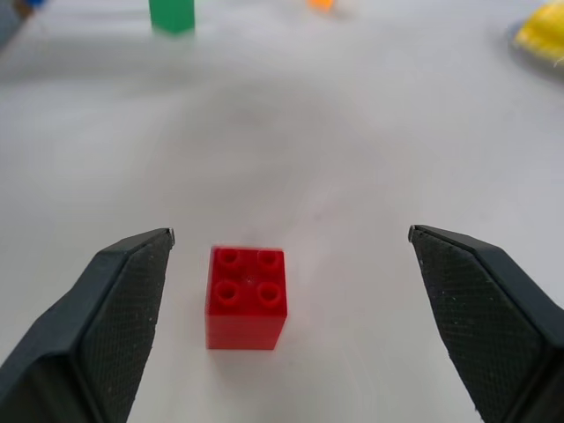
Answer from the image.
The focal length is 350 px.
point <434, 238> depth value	9 cm.
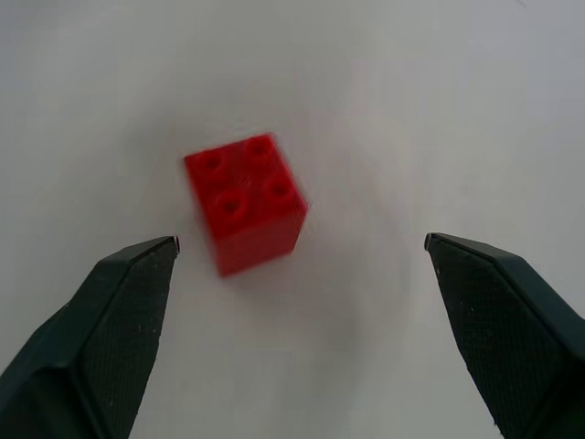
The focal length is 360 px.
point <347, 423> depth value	11 cm.
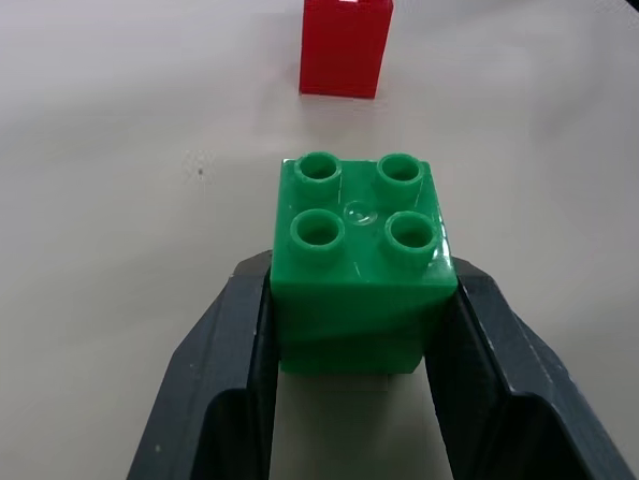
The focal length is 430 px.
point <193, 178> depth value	14 cm.
